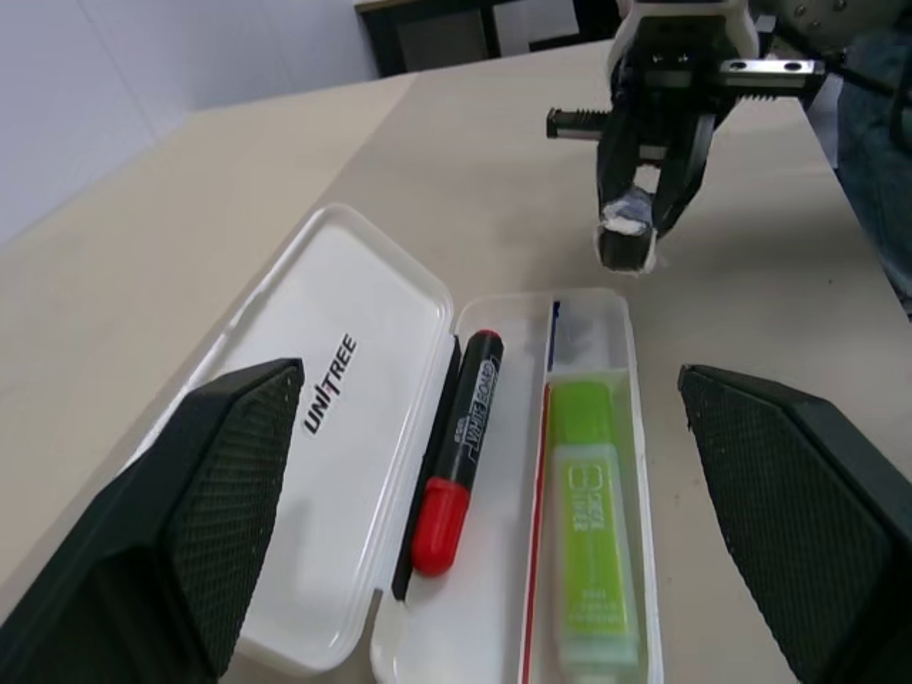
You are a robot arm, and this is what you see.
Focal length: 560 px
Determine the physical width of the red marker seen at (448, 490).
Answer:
About 1.5 centimeters
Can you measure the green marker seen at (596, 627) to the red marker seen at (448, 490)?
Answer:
About 6.9 centimeters
